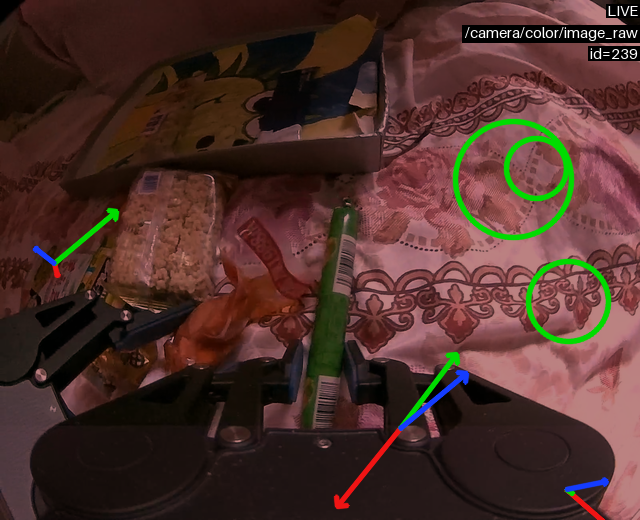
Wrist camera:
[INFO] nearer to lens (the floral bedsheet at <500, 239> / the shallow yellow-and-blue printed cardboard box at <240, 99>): the floral bedsheet
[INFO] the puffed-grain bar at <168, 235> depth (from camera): 18.1 centimeters
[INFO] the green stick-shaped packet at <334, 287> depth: 15.9 centimeters
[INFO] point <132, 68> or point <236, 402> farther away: point <132, 68>
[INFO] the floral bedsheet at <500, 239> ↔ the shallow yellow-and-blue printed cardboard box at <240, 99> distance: 28.7 centimeters
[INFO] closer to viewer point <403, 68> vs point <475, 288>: point <475, 288>
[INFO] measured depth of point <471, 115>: 21.3 centimeters
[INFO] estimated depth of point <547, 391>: 13.5 centimeters
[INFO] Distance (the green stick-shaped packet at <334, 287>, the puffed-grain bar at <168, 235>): 11.6 centimeters
